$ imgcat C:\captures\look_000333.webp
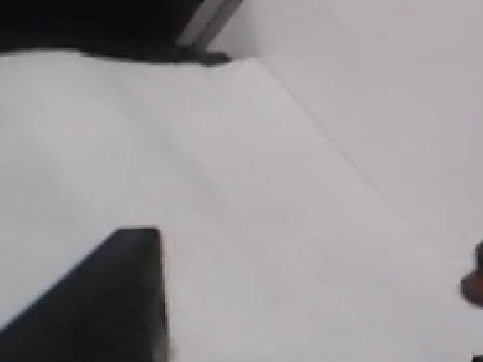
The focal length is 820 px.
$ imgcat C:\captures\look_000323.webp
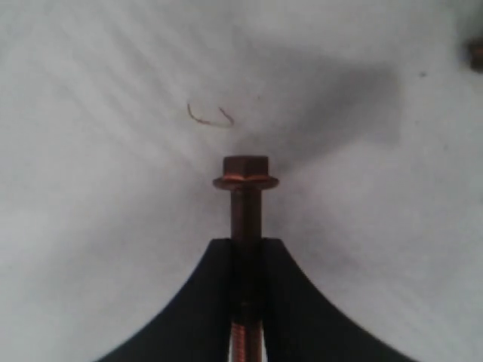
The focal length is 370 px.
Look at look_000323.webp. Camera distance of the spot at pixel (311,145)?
About 0.130 m.
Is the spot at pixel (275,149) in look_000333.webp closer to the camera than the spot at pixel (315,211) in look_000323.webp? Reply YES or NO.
NO.
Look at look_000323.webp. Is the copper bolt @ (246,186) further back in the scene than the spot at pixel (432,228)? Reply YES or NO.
NO.
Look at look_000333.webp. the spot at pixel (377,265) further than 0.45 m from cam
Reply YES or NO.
YES.
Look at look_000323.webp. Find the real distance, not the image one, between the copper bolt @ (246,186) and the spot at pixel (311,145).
About 0.035 m.
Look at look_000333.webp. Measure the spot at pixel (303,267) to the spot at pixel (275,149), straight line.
About 0.163 m.
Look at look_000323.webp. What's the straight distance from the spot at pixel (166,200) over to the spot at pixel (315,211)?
About 0.055 m.
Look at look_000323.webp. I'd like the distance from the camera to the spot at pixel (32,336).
About 0.141 m.
